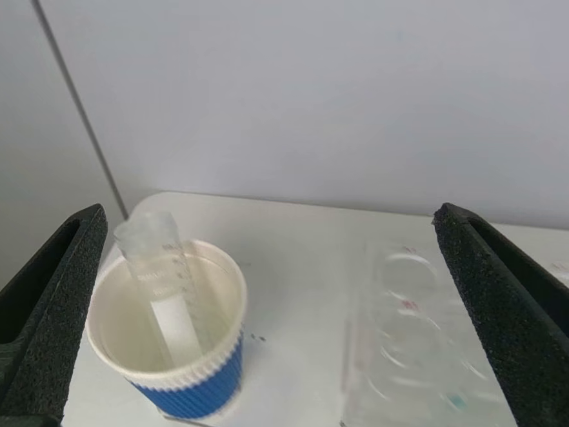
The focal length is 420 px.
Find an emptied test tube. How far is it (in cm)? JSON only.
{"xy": [173, 279], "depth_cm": 24.3}
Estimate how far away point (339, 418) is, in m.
0.26
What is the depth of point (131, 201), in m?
0.45
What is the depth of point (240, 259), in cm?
35.1
